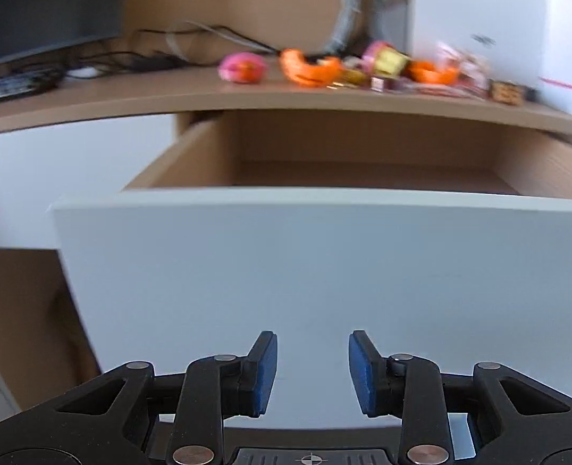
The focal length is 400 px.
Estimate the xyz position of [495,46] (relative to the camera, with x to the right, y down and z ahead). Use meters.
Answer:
(0.281, -0.259, 0.450)

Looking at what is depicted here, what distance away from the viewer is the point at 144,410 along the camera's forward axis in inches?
3.22

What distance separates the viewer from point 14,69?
2.567 feet

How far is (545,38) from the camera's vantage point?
433 millimetres

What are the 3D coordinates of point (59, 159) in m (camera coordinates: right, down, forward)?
(-0.258, -0.085, 0.398)

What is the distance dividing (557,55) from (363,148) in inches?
12.87

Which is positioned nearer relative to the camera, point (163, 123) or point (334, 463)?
point (334, 463)

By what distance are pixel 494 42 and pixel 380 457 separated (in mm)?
557

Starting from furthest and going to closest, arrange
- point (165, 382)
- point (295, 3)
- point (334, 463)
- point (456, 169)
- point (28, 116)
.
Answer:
point (295, 3)
point (456, 169)
point (28, 116)
point (165, 382)
point (334, 463)

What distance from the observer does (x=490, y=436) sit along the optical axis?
0.068 metres

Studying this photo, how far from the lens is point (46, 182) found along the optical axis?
410mm

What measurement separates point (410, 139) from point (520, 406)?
552 millimetres

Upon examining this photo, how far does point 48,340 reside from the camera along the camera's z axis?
0.754m

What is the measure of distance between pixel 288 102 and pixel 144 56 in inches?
26.24

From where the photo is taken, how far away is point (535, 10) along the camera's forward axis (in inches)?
16.46

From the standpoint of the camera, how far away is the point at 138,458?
0.058 metres

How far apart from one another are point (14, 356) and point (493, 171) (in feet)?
3.055

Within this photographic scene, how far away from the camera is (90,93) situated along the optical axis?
1.592 feet

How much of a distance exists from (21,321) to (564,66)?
1.015 m

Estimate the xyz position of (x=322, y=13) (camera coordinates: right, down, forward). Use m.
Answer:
(0.077, -0.503, 0.815)

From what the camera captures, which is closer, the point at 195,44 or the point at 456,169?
the point at 456,169

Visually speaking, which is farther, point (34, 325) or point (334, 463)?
point (34, 325)

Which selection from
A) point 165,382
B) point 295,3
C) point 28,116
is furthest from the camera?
point 295,3
